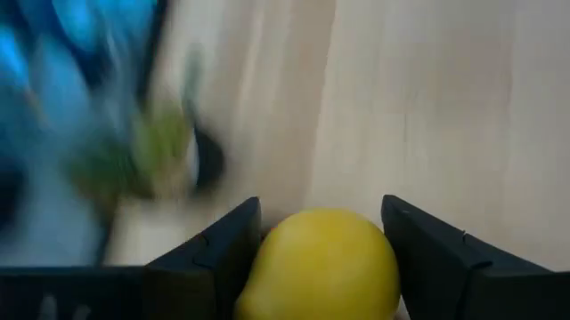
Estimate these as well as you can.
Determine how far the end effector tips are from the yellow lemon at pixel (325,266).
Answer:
1.5 in away.
